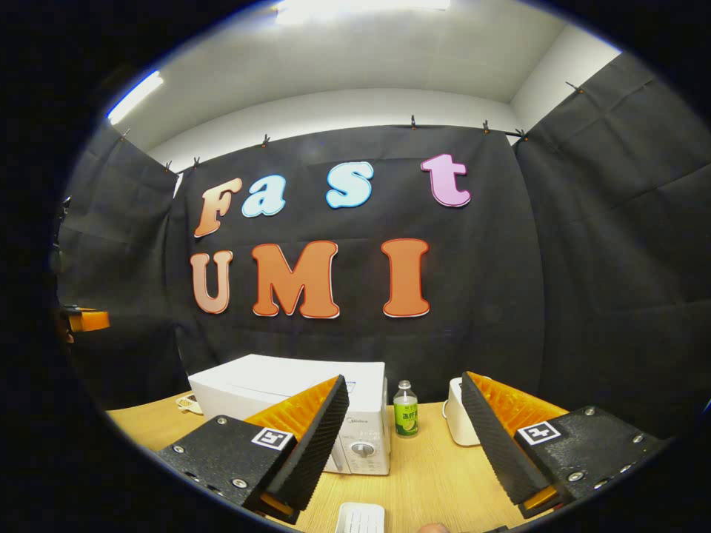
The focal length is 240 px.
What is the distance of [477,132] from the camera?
3.129 feet

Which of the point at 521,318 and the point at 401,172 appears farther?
the point at 401,172

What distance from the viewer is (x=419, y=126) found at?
3.240 feet

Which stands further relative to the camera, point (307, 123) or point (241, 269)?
point (307, 123)

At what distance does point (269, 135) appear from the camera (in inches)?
44.79

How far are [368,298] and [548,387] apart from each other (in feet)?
2.869

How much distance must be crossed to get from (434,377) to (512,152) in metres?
1.281

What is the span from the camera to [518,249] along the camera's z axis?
804mm

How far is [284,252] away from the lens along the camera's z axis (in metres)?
0.937

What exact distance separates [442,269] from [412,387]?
1.730 feet

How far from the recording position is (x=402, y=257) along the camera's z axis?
860 mm

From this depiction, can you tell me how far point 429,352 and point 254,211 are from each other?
100.2 cm

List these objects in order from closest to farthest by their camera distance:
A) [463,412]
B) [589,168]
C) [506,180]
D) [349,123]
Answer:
[463,412]
[589,168]
[506,180]
[349,123]

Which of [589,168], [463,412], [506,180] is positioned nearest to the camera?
[463,412]

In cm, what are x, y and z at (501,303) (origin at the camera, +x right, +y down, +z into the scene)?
(55.3, 16.4, 77.4)

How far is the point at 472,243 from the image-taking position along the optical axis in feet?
2.759

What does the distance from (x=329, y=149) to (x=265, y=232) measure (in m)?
0.526

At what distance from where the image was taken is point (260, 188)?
3.342 feet

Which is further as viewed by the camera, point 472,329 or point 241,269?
point 241,269

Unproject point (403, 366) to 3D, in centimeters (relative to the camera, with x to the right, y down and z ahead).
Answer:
(16.3, 42.0, 79.2)

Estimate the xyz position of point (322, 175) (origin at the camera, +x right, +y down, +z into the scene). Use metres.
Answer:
(-0.160, -0.453, 0.985)

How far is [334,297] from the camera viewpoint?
0.881 meters

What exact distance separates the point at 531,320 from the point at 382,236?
0.715m
